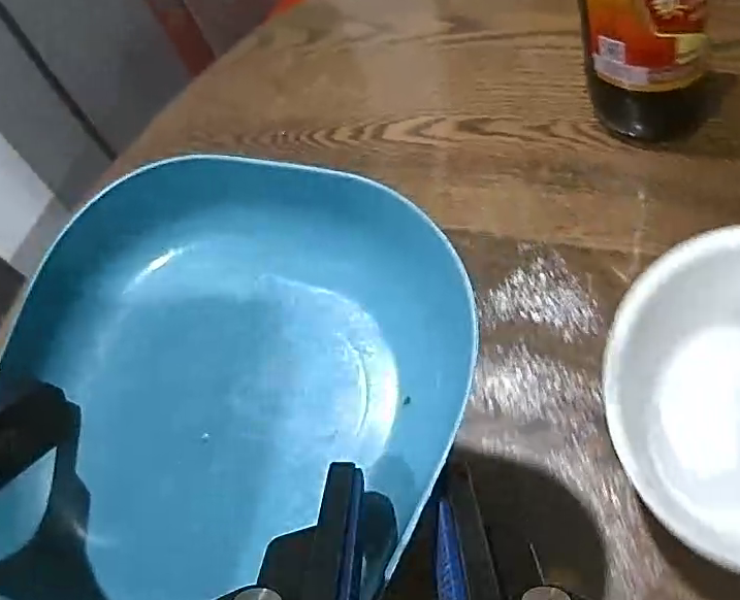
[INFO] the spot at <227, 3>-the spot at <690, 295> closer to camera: The spot at <690, 295>.
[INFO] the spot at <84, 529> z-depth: 14.5cm.
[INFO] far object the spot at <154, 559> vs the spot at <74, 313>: The spot at <74, 313>.
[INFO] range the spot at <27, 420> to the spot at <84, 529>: 3.2cm.
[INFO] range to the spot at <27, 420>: 14.5cm.
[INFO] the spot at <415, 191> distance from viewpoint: 31.8cm.
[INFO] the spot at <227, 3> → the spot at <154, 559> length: 121.9cm.
